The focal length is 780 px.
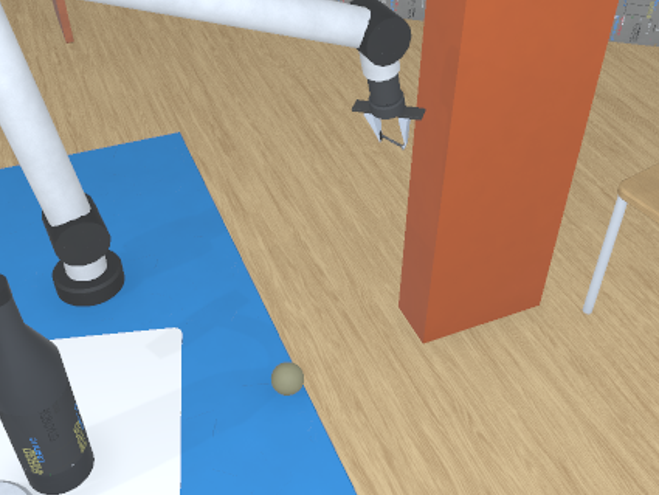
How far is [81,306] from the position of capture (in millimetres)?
1131

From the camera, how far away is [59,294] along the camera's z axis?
3.719 ft

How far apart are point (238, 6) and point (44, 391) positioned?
0.505m

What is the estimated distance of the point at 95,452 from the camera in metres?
0.956

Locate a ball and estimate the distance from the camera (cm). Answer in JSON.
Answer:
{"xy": [287, 379], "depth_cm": 99.1}

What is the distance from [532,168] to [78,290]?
3.884ft

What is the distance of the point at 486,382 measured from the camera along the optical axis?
2.082 metres

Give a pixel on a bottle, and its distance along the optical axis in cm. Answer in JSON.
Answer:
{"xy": [31, 394], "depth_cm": 79.8}

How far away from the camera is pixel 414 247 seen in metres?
2.057

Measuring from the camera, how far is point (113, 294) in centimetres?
114.5

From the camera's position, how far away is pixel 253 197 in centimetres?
267.3

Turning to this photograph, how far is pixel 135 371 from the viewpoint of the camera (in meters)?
1.048

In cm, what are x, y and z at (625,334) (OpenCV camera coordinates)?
(85.4, 25.0, 221.1)

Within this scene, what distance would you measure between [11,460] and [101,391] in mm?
130

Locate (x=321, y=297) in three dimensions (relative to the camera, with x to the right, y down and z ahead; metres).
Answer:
(-0.022, 0.147, 2.320)
